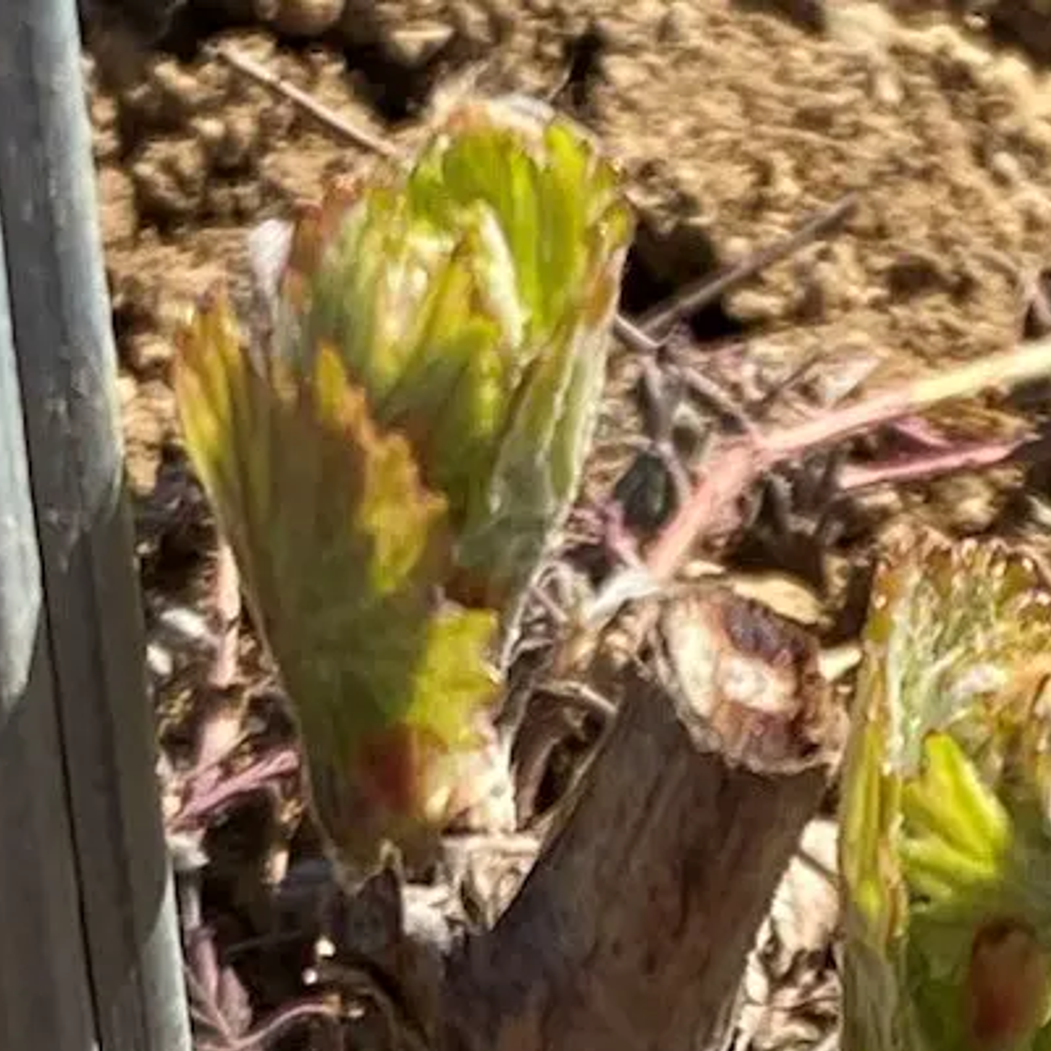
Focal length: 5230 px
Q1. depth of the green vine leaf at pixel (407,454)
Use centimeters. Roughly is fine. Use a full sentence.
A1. The green vine leaf at pixel (407,454) is at a depth of 47 centimeters.

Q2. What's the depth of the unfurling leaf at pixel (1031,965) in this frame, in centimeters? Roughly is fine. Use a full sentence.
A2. From the lens, the unfurling leaf at pixel (1031,965) is about 48 centimeters away.

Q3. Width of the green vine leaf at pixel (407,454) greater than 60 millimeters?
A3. no

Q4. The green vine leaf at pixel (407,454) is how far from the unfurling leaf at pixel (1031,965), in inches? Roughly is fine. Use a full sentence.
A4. The Euclidean distance from the unfurling leaf at pixel (1031,965) to the green vine leaf at pixel (407,454) measures 3 inches.

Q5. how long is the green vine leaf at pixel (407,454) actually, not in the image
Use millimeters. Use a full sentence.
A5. The estimated length of the green vine leaf at pixel (407,454) is 69 millimeters.

